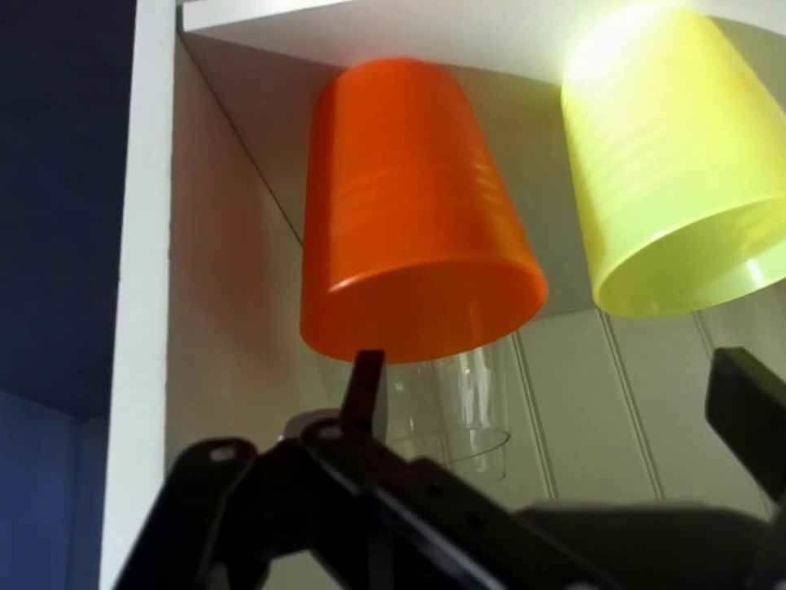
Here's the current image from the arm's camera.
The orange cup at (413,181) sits 0.167 m from the camera.
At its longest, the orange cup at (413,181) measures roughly 0.102 m.
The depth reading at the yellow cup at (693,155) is 0.168 m.
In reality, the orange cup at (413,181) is 0.064 m wide.
